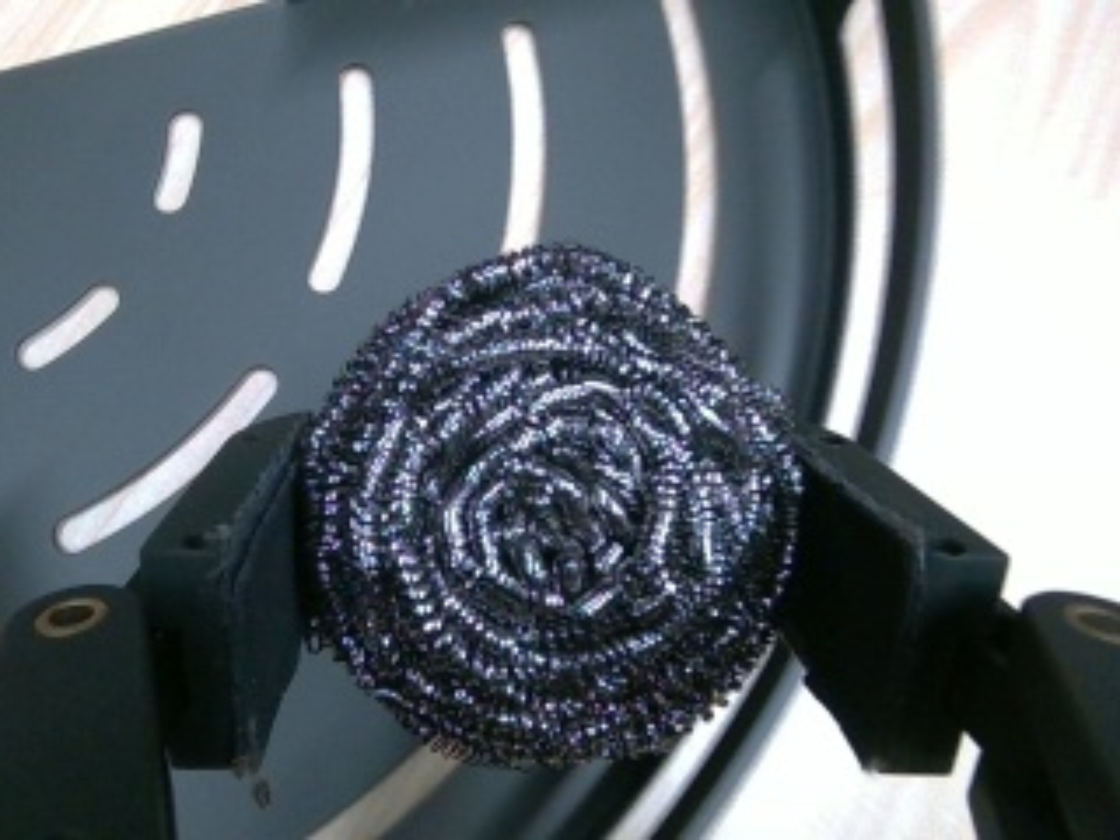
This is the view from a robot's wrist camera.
| the round steel-wool scourer z-depth | 8.1 centimetres |
| the dark grey slotted quarter-round tray z distance from camera | 17.8 centimetres |
| the round steel-wool scourer real width | 5.6 centimetres |
| spatial distance the round steel-wool scourer located at <554, 470> to the dark grey slotted quarter-round tray located at <26, 148> | 16.4 centimetres |
